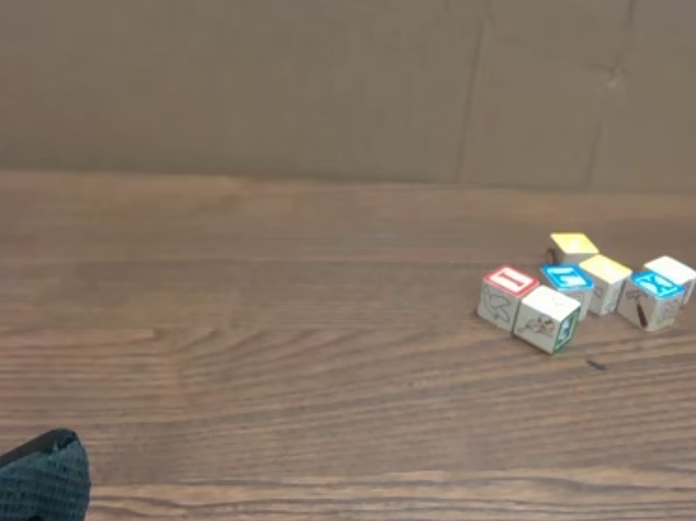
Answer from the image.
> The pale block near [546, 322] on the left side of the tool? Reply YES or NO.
NO
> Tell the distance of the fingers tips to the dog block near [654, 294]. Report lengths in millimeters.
377 mm
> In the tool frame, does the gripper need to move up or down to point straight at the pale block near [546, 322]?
down
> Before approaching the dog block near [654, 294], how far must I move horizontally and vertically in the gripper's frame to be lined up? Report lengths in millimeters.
right 184 mm / down 142 mm
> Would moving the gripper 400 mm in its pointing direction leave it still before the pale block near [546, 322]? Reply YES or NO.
NO
